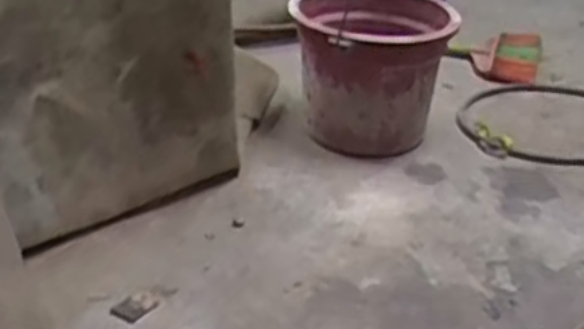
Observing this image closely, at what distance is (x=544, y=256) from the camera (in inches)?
48.82

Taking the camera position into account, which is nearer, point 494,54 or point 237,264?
point 237,264

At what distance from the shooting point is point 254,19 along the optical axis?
2.029 meters

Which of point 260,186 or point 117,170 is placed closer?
point 117,170

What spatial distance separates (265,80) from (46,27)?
662mm

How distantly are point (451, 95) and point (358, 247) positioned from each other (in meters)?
0.640

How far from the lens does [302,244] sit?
1269mm

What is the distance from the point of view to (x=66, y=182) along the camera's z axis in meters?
1.177

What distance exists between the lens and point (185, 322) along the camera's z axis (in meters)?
1.083

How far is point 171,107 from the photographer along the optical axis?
4.102 ft

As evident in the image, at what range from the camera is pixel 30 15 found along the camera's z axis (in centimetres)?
106.4

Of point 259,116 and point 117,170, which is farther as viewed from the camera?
point 259,116

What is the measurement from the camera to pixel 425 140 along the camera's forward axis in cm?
157.8

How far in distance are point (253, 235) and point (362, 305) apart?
9.03 inches

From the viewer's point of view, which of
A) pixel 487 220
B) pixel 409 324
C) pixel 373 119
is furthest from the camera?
pixel 373 119

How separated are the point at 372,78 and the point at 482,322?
18.76 inches

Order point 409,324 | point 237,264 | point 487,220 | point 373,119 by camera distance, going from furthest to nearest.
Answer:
point 373,119, point 487,220, point 237,264, point 409,324

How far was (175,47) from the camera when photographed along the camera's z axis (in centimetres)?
121.1

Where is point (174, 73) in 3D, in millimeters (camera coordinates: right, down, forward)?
(-165, -128, 1229)

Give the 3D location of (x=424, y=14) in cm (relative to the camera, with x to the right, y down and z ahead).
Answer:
(24.2, -27.4, 158.1)

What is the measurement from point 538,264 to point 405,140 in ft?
1.242

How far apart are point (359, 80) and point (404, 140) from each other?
0.520 ft

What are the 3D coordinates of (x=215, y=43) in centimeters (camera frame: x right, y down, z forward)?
(-10.8, -17.1, 123.7)
